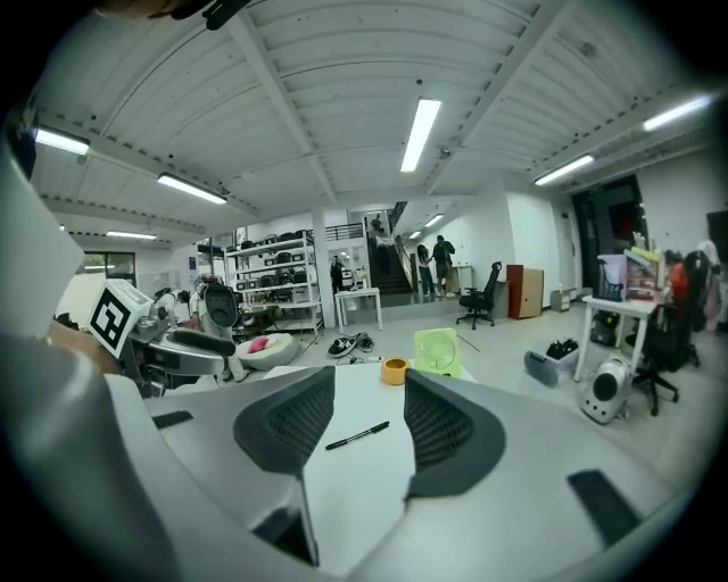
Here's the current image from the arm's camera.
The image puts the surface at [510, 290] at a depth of 2.64 m.
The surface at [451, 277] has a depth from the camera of 4.13 m.
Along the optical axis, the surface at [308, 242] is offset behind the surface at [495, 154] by 1.42 m.
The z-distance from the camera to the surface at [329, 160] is 2.25 m.
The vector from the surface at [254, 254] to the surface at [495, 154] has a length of 4.88 m.
